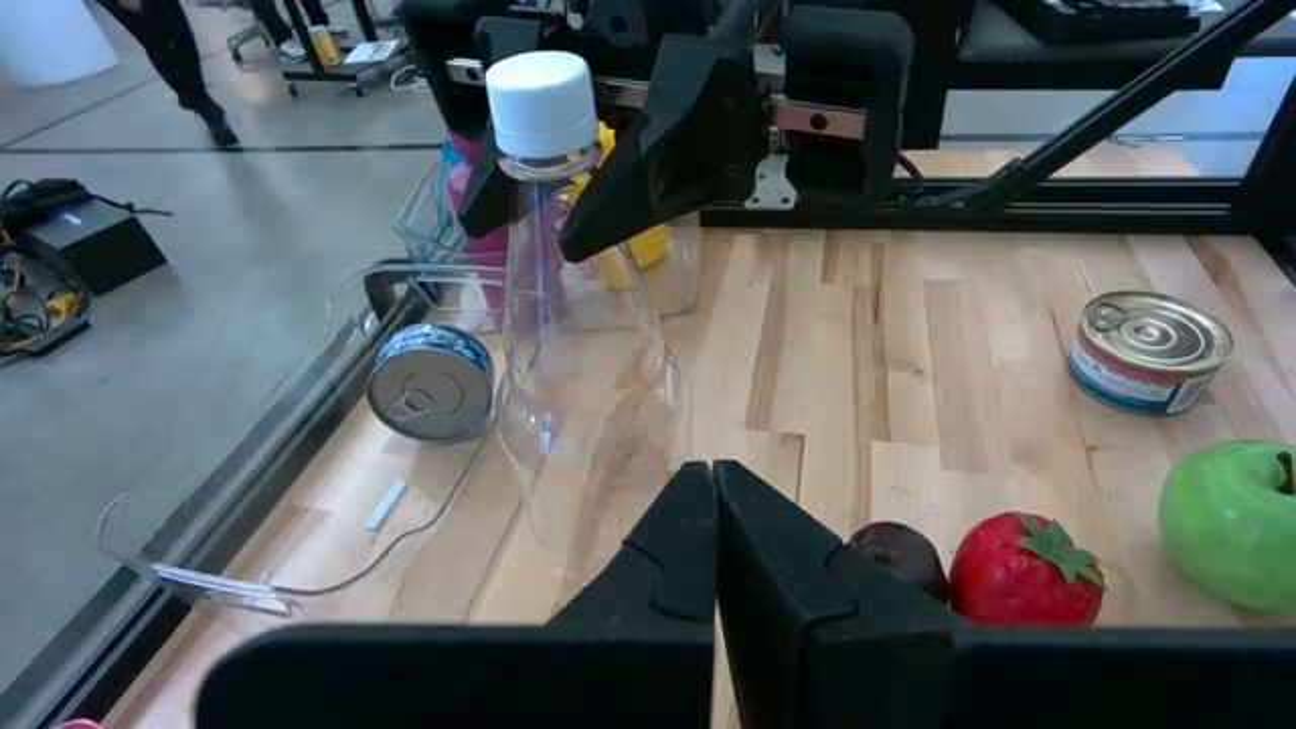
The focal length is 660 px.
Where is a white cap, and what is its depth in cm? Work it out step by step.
Position in the image: (537, 82)
Edge pixels: (534, 53), (549, 156)
Size in pixels = √((549 − 534)² + (156 − 53)²) = 104 px
Actual size ≈ 3.0 cm
Depth = focal length × actual size ÷ size in pixels = 660 × 3.0 ÷ 104 = 19.0 cm
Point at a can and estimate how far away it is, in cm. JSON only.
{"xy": [1155, 345], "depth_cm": 42.2}
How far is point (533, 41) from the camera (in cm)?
22.2
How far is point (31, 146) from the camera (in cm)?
391.1
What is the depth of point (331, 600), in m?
0.399
